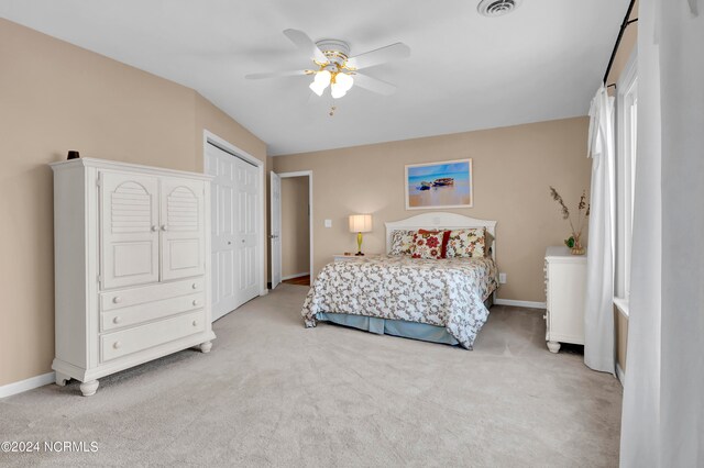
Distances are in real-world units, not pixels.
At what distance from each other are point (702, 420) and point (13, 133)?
11.4 feet

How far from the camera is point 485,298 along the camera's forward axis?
3.67 meters

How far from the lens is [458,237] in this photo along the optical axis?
14.5 ft

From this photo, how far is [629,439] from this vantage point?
1.15 meters

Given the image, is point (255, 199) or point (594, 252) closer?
point (594, 252)

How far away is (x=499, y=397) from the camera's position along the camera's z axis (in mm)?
2121

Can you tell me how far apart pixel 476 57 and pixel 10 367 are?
13.1 feet

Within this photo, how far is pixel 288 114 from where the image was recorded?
13.4 feet

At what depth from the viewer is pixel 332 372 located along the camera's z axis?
2.50 metres

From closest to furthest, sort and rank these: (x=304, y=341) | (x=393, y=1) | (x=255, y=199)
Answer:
(x=393, y=1) < (x=304, y=341) < (x=255, y=199)

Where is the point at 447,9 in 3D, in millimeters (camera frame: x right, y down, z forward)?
(592, -1399, 2129)

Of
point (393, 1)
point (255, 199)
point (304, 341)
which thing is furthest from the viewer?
point (255, 199)

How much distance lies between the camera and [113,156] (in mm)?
2775

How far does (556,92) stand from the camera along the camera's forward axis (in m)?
3.46

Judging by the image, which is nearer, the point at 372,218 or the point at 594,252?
the point at 594,252

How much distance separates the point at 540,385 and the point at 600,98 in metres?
2.07

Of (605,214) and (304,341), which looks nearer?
(605,214)

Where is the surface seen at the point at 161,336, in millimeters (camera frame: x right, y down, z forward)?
(-1441, 777, 2586)

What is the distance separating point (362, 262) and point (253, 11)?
2.48 metres

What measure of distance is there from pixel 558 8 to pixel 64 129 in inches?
136

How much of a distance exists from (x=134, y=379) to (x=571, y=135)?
16.6 ft

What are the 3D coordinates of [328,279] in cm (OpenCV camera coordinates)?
(-25, 48, 361)

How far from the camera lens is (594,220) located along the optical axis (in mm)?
2477
